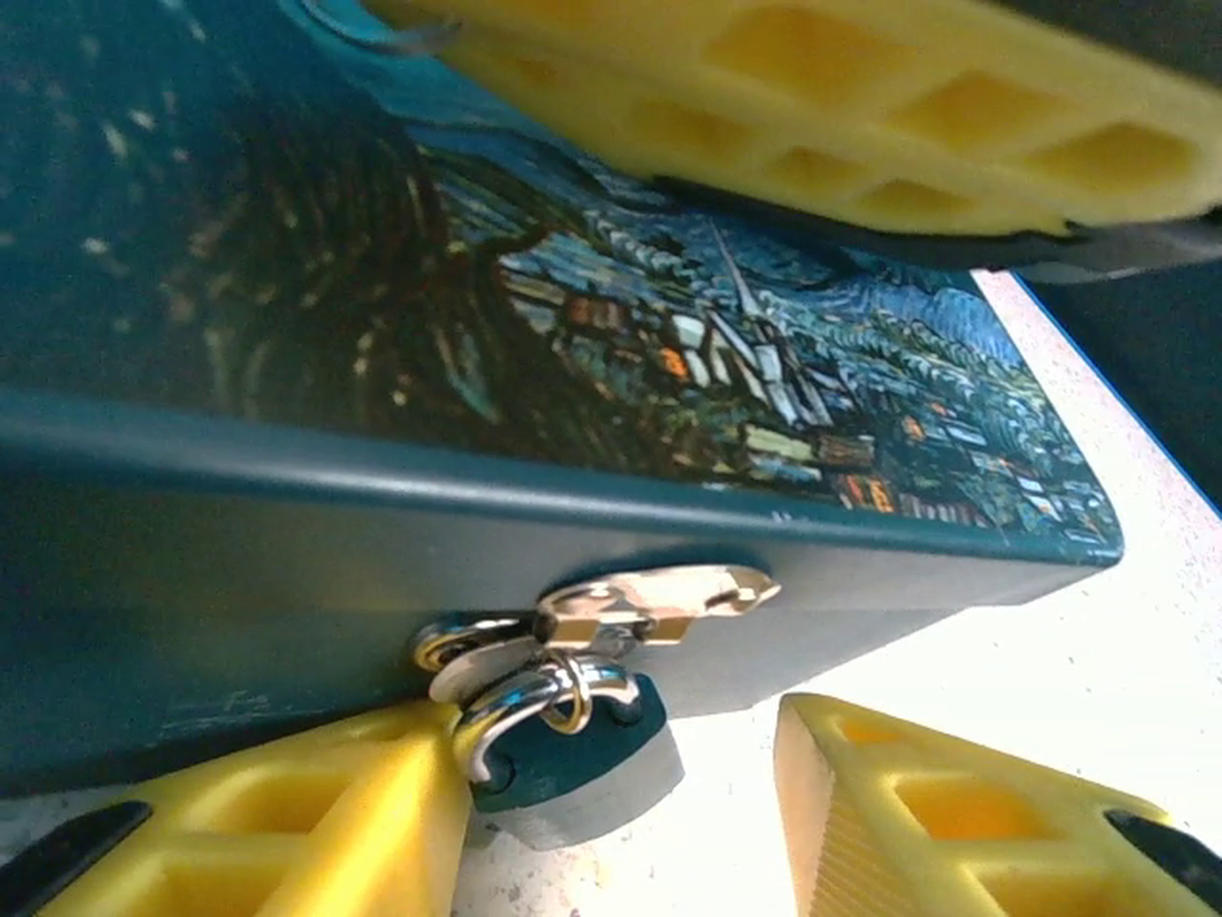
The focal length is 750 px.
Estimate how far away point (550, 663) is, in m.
0.078
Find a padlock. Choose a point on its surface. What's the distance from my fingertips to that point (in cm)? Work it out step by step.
Where the fingertips would meet: pixel (620, 730), depth ≈ 9.3 cm
Padlock: pixel (554, 788), depth ≈ 8.0 cm
Ahead = object depth − fingertip depth = 8.0 − 9.3 = -1.3 cm
Right of the fingertips ≈ -0.7 cm
Down from the fingertips ≈ 0.2 cm
Total distance = √(ahead² + right² + down²) = √((-1.3)² + (-0.7)² + 0.2²) = 1.5 cm
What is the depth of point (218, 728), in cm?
7.8
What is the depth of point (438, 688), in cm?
7.9
